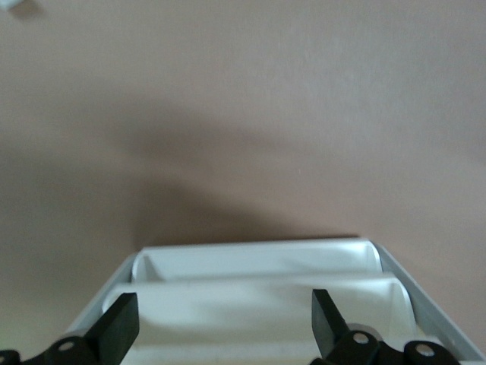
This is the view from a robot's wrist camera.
Operator: How far does the hand have to reach forward to get level with the drawer at (259, 292)?
A. 3.6 in B. 6.8 in C. 1.0 in D. 1.9 in
Robot: A.
Operator: Lateral shift needed to align the end effector with the drawer at (259, 292)?
A. 0.9 in right B. 0.9 in left
Robot: A.
